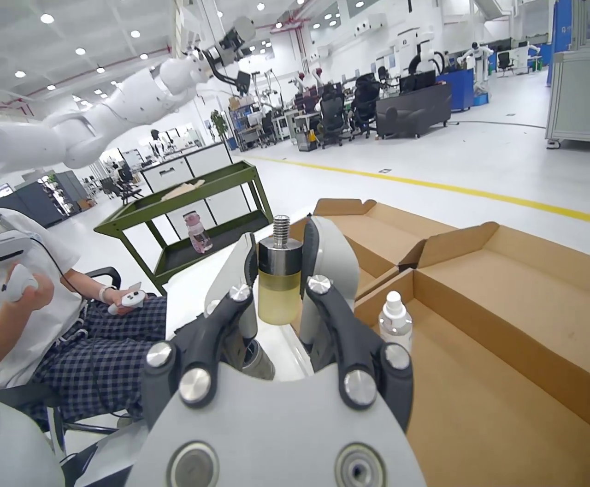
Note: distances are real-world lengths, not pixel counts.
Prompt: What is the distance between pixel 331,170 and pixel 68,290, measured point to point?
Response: 3.11 m.

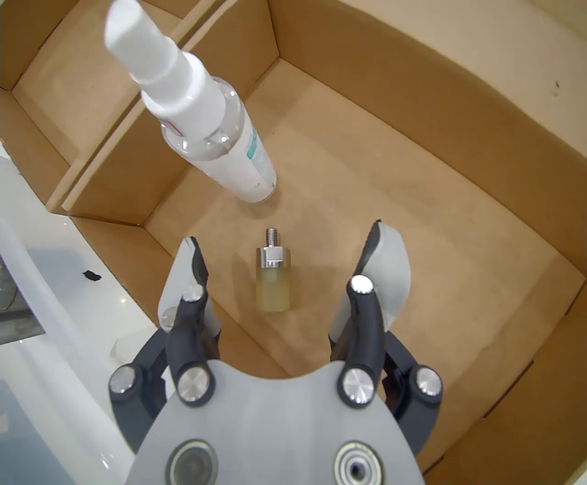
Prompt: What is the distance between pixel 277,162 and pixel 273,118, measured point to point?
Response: 0.04 m.

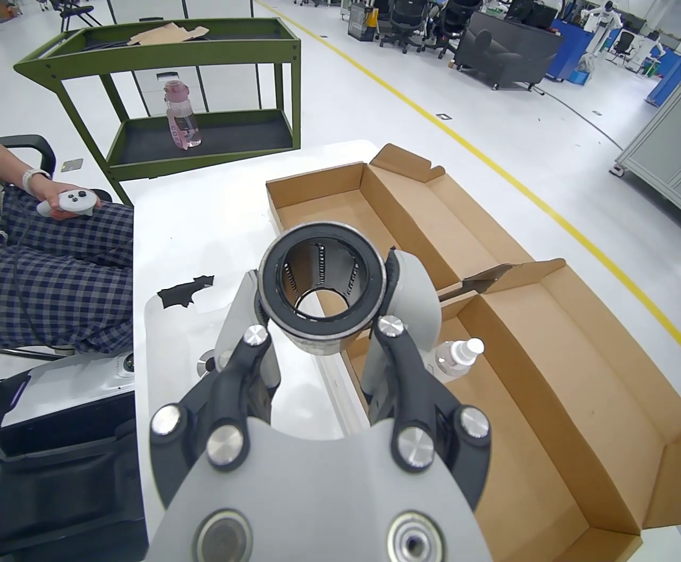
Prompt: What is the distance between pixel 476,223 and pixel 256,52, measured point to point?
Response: 0.72 m.

